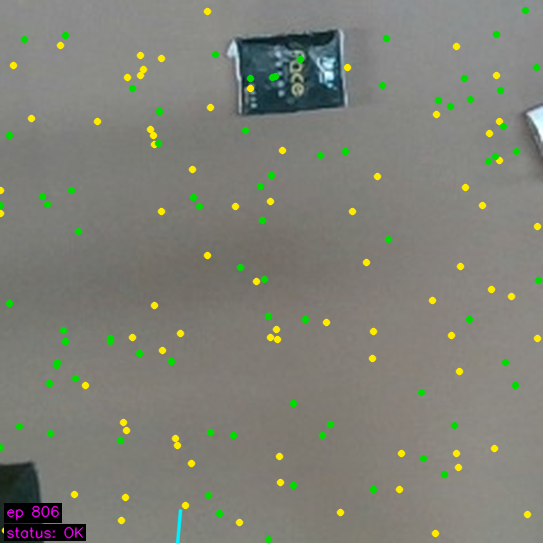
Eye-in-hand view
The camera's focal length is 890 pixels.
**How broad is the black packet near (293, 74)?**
53 mm

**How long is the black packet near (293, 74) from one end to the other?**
I'd say 75 mm.

